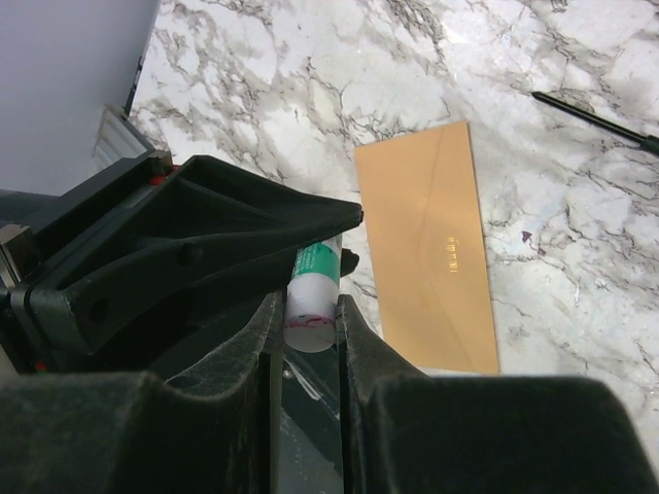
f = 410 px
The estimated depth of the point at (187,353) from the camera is 153 mm.
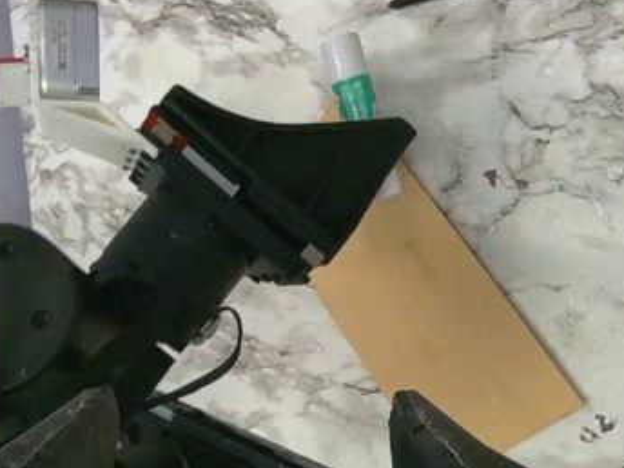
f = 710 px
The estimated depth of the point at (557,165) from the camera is 354 mm.
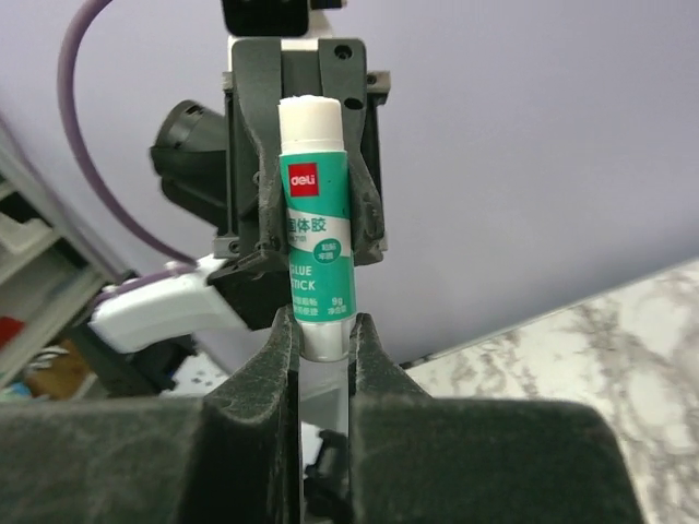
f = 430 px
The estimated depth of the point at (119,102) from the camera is 582 mm.
